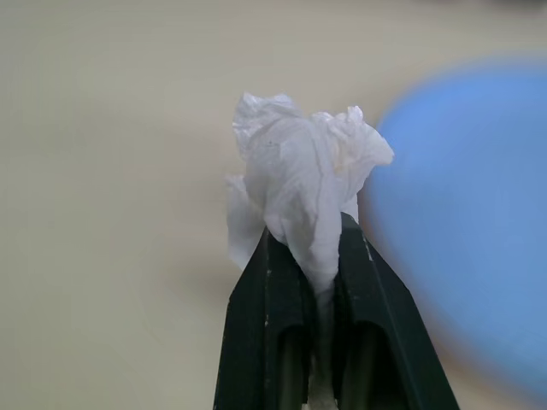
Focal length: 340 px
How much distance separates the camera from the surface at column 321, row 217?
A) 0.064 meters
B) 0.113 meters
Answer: A
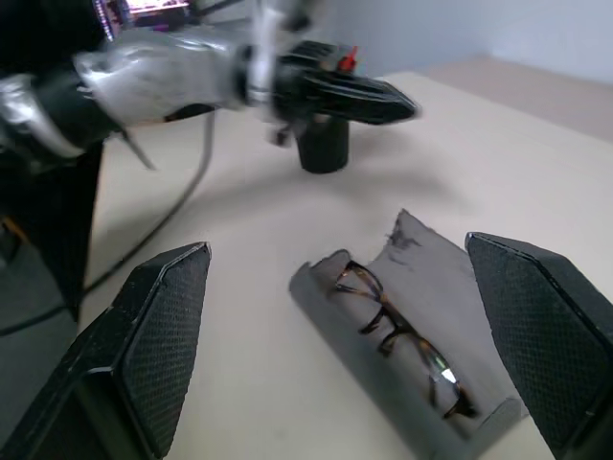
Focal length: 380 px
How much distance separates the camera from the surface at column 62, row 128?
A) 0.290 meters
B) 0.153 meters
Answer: A
